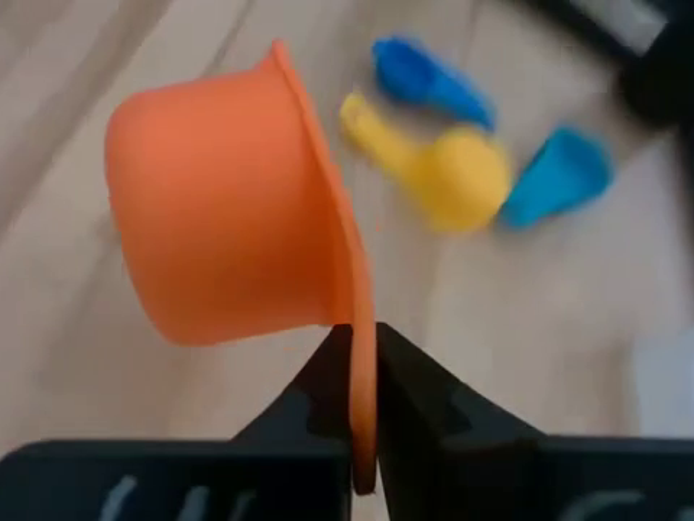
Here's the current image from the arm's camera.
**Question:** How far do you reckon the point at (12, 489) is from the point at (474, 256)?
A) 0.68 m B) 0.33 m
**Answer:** B

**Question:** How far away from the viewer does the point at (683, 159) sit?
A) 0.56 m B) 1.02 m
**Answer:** A

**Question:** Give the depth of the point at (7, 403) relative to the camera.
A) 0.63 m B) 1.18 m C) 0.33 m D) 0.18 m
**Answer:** D

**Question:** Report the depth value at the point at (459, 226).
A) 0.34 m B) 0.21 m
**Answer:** A

